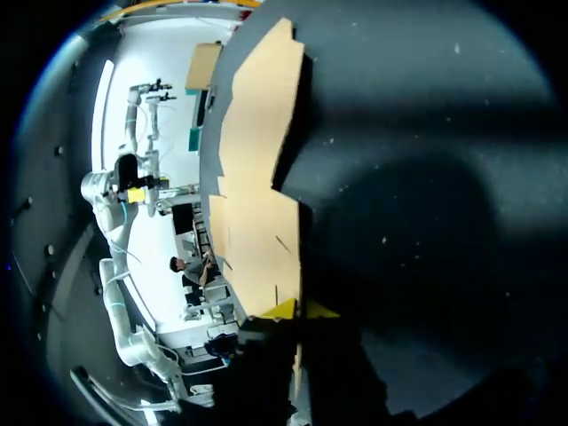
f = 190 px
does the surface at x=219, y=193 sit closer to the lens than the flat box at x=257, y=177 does no
